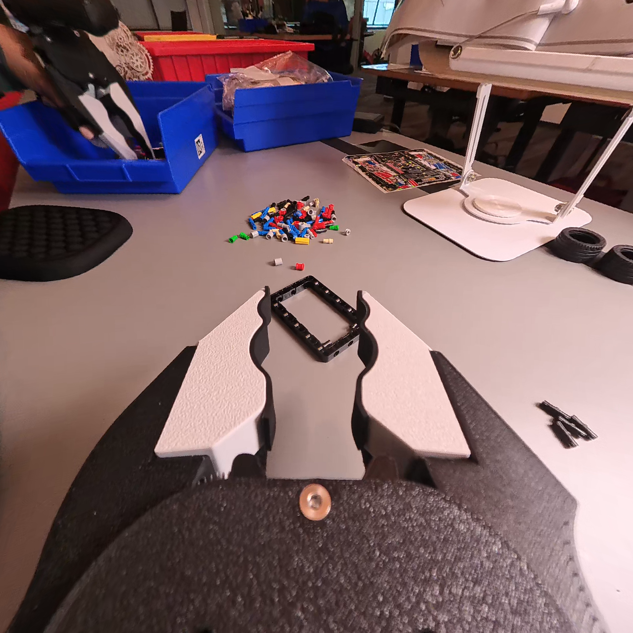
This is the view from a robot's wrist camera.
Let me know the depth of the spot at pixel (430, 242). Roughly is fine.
Approximately 33 cm.

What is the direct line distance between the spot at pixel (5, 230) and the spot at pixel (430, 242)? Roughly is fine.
Approximately 51 cm.

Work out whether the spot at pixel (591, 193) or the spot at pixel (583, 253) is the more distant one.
The spot at pixel (591, 193).

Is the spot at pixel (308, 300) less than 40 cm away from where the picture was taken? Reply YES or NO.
YES.

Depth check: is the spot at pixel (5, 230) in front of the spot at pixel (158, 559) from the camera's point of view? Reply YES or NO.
NO.

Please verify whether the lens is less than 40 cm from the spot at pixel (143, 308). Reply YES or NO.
YES.

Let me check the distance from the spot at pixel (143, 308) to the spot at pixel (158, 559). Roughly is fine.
Approximately 26 cm.

